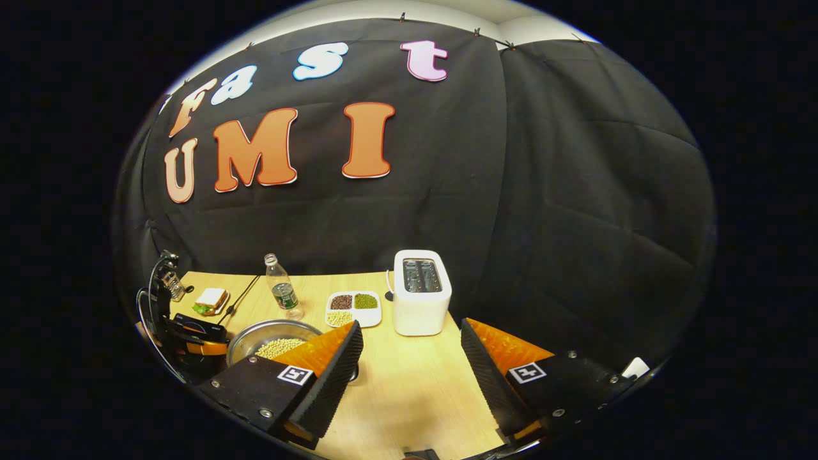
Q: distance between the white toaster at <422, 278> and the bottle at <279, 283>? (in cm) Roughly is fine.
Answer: 34 centimeters
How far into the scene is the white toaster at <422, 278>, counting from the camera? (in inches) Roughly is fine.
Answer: 17 inches
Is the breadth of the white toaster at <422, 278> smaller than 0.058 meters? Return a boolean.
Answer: False
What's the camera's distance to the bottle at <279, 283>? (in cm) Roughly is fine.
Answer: 39 centimeters
